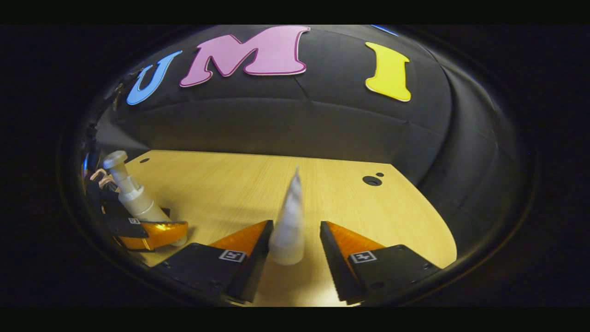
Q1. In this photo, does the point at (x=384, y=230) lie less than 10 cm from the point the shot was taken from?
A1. No

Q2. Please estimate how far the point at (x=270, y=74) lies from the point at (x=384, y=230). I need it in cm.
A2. 47.0 cm

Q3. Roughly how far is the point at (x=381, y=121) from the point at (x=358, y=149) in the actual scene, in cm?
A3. 14.6 cm

